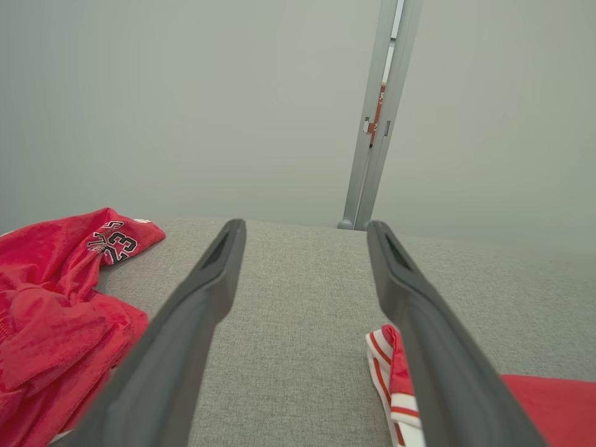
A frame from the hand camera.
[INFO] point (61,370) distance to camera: 17.3 cm
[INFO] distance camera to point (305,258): 38.9 cm
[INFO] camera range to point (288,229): 47.5 cm
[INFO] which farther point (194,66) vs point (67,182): point (67,182)
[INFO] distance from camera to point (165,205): 79.9 cm
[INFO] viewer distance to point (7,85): 66.6 cm
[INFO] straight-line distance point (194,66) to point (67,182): 46.4 cm
